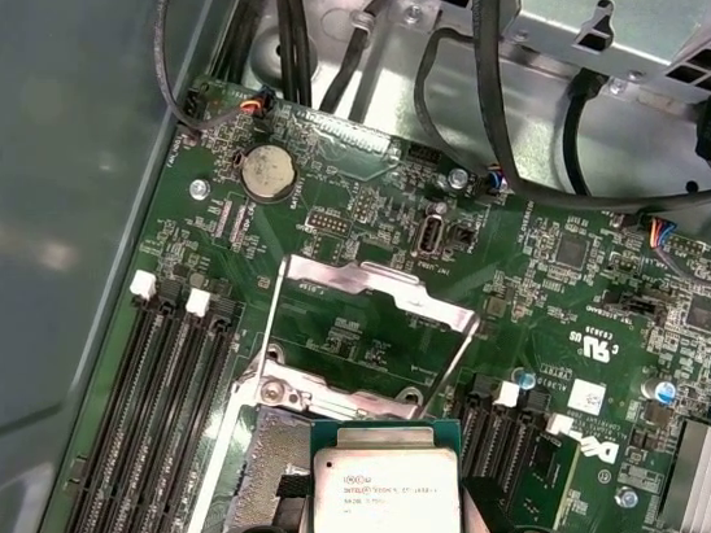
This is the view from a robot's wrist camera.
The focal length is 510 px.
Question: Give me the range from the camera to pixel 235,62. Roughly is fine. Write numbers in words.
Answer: Twenty-two centimetres.

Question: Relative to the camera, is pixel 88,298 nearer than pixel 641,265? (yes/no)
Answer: Yes.

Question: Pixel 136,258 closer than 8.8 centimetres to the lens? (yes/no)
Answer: No.

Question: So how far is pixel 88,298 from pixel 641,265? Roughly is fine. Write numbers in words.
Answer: Twenty-one centimetres.

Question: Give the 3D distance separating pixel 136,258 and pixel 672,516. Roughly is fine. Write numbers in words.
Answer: Twenty-three centimetres.

